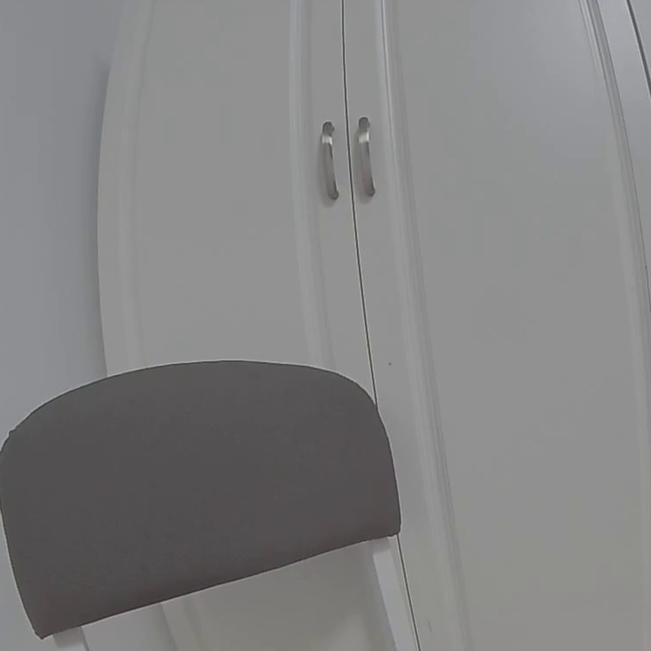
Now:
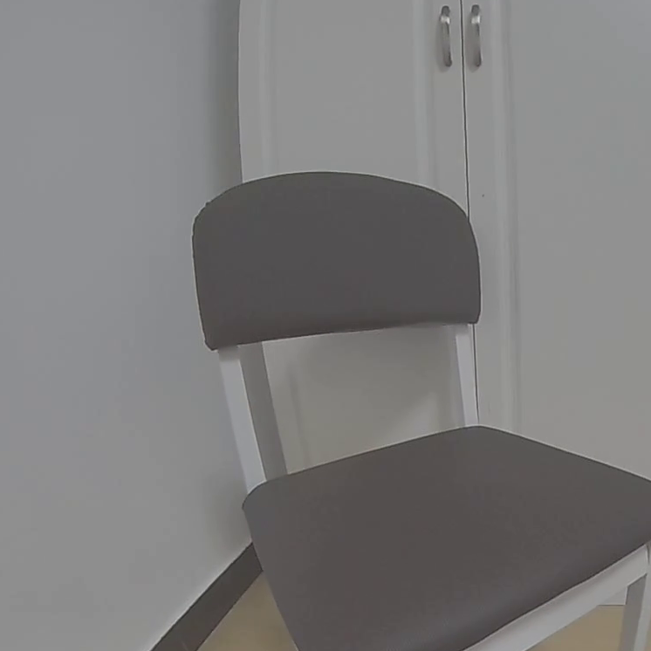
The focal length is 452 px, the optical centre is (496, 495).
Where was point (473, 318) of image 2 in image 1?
[392, 530]
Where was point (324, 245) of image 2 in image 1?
[173, 474]
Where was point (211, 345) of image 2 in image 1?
[40, 630]
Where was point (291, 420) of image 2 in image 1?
[193, 648]
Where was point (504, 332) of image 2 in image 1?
[437, 532]
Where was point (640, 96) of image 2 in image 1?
[575, 217]
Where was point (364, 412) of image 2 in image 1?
[277, 639]
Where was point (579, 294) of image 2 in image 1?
[526, 476]
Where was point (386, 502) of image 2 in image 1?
out of view
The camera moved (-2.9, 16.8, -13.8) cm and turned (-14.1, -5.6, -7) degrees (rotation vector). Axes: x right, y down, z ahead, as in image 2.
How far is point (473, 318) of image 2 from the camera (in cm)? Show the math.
Match in image 1: (392, 530)
Lens distortion: too large to triangulate
Depth ≈ 65.4 cm
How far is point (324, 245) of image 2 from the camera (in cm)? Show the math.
Match in image 1: (173, 474)
Lens distortion: too large to triangulate
Depth ≈ 49.0 cm
